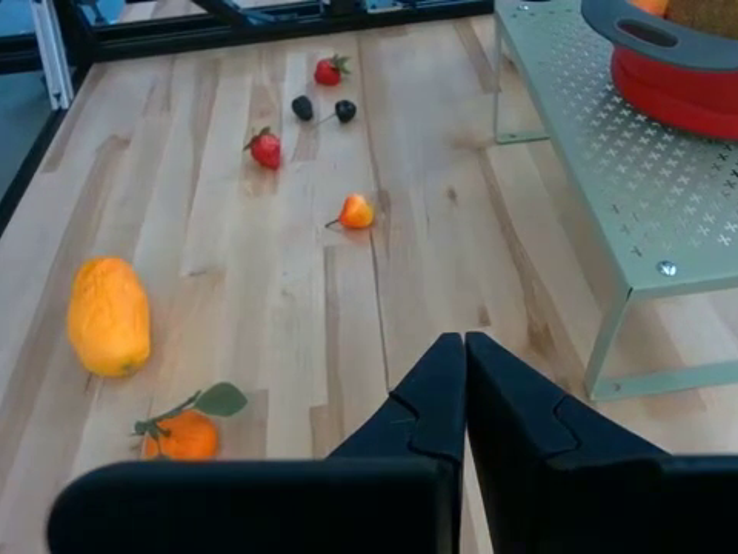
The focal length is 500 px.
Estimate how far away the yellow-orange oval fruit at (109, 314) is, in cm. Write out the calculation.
Actual size ≈ 9.5 cm
Edges: (109, 257), (109, 376)
Size in pixels = 376 - 257 = 119 px
Depth = focal length * actual size / size in pixels = 500 * 9.5 / 119 = 39.9 cm
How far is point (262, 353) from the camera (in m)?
0.39
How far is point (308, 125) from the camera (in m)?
0.58
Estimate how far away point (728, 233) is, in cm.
26.8
